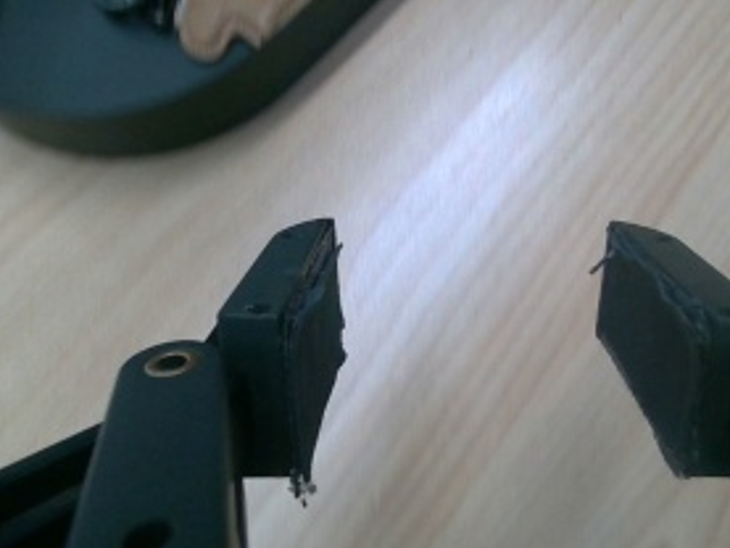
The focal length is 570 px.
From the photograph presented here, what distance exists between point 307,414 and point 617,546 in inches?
4.88

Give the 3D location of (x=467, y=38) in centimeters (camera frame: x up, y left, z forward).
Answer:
(8.7, -3.8, 20.6)

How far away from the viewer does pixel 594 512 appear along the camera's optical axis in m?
0.161

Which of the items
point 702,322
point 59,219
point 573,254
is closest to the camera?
point 702,322

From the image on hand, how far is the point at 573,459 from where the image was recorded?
166mm

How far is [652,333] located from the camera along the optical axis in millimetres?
86

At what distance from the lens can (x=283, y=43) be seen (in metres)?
0.188

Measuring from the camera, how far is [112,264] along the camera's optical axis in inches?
7.74

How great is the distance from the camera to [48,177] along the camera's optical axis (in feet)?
0.680

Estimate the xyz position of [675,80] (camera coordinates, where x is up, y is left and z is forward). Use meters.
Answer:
(0.070, -0.112, 0.194)

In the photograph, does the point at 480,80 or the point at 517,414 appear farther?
the point at 480,80

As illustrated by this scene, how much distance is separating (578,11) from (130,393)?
0.205m

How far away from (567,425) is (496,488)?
0.095 ft

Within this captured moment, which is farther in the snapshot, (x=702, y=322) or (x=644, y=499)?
(x=644, y=499)

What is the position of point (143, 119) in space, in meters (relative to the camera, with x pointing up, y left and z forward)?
(0.047, 0.067, 0.184)

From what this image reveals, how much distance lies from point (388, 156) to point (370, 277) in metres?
0.043

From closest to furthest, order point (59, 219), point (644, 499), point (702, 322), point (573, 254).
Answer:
1. point (702, 322)
2. point (644, 499)
3. point (573, 254)
4. point (59, 219)

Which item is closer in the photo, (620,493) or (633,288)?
(633,288)

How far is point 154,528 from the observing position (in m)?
0.055

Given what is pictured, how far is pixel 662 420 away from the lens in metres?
0.084

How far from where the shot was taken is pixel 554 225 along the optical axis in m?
0.185

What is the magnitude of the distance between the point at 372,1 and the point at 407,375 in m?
0.137

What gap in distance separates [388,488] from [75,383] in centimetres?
10.2
